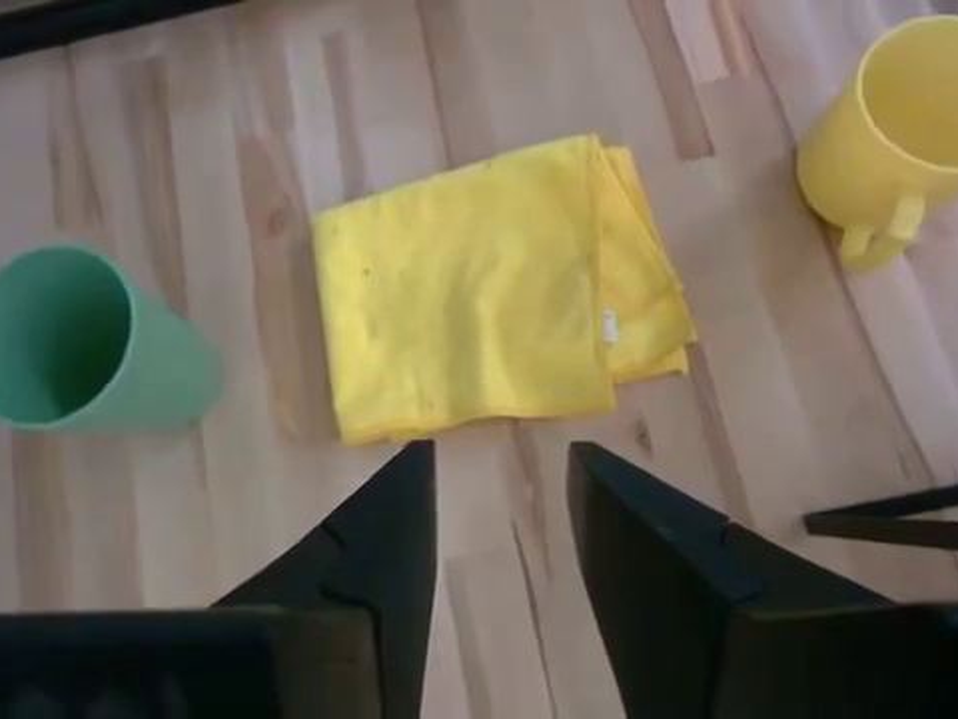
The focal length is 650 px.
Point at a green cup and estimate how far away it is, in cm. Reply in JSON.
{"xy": [80, 358], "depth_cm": 36.7}
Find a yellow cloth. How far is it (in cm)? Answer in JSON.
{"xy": [501, 286], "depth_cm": 39.3}
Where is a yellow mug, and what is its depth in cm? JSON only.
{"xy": [935, 116], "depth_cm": 36.3}
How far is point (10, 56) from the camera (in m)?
0.491
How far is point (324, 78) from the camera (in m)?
0.458
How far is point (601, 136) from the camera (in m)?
0.426
